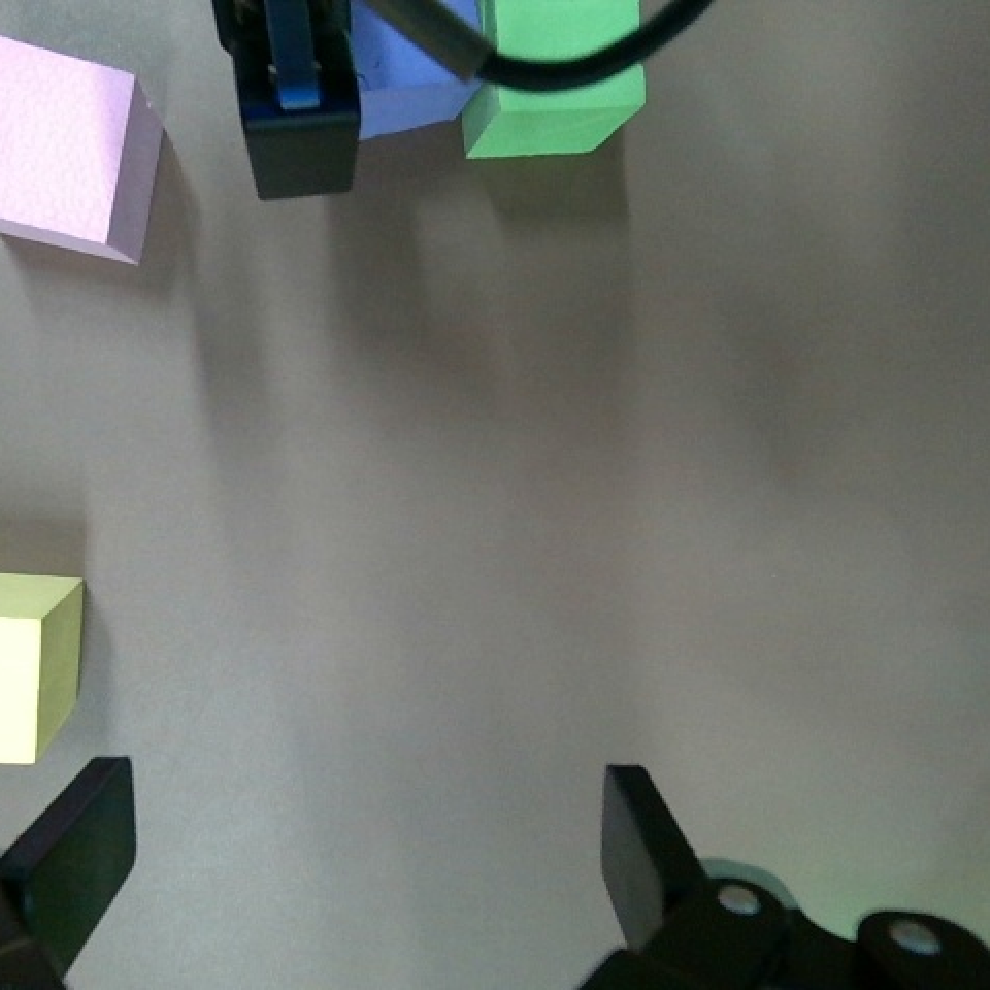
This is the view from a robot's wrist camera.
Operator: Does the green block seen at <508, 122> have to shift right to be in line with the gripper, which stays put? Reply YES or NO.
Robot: NO
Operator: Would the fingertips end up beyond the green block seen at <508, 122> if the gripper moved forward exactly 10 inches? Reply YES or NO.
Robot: YES
